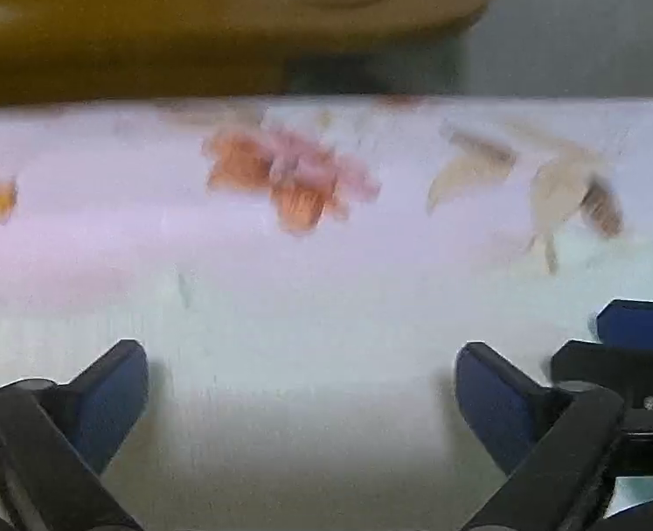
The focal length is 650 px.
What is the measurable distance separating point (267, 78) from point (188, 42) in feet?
0.280

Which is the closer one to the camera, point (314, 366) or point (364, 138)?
point (314, 366)

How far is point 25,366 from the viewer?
0.171 meters

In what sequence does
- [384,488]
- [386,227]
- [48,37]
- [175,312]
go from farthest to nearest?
[48,37] > [386,227] > [175,312] > [384,488]

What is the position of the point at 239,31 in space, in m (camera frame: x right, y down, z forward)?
(-0.074, -0.199, 0.533)

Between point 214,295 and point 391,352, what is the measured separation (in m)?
0.058

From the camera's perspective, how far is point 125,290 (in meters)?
0.199

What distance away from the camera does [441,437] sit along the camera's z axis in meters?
0.185

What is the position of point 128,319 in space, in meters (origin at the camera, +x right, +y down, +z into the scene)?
(-0.059, 0.017, 0.191)

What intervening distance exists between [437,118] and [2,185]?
0.666ft

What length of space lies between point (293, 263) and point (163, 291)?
0.046 m

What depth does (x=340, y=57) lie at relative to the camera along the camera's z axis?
606 millimetres

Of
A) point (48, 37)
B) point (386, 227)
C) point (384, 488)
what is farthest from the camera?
point (48, 37)

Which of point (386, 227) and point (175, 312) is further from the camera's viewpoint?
point (386, 227)

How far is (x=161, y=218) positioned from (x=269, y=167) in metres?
0.053

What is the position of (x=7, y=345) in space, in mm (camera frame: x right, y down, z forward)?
(-92, 25, 174)

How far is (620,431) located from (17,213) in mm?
197

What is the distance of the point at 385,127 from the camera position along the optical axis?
29.7 centimetres

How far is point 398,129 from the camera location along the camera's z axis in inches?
11.73

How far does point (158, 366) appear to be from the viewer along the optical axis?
0.182 meters

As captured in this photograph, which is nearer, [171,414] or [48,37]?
[171,414]

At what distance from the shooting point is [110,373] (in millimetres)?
118

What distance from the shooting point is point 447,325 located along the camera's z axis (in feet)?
0.711
